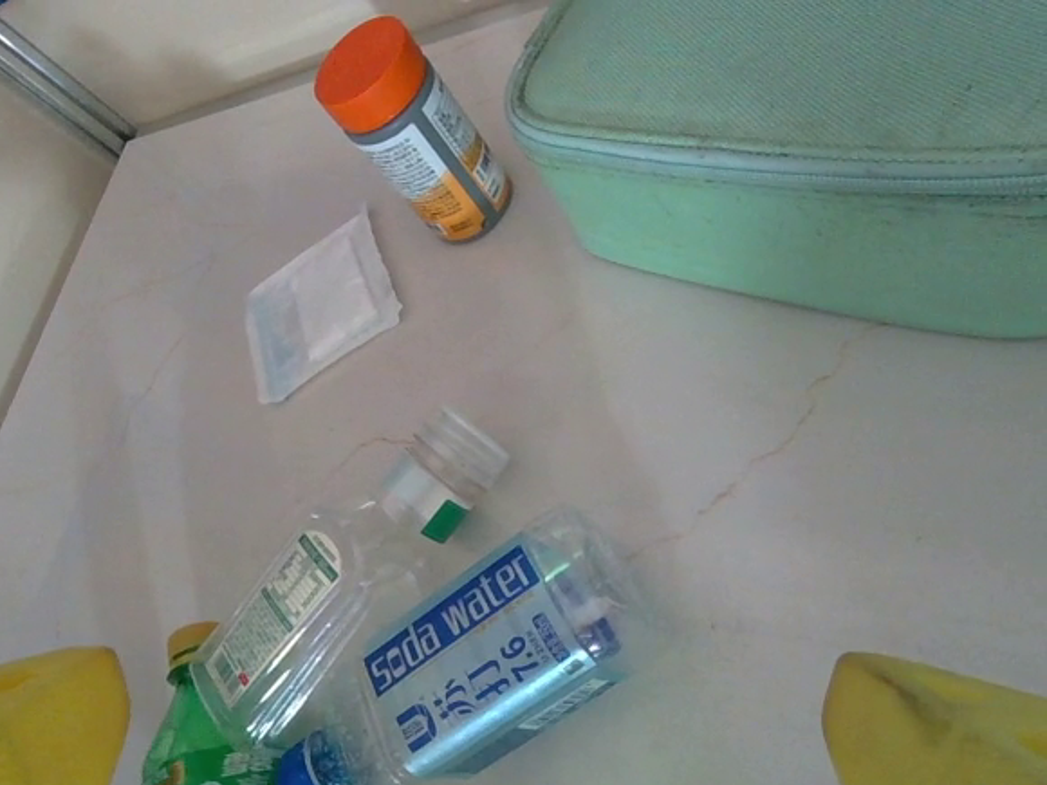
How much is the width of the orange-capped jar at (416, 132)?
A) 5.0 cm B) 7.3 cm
A

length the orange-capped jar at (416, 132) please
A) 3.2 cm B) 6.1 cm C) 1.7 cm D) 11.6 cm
D

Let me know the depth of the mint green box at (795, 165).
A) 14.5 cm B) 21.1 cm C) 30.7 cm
B

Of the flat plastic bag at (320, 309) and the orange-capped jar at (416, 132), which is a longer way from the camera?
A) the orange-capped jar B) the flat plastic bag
B

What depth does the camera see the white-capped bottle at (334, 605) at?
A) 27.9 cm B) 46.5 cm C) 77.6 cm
A

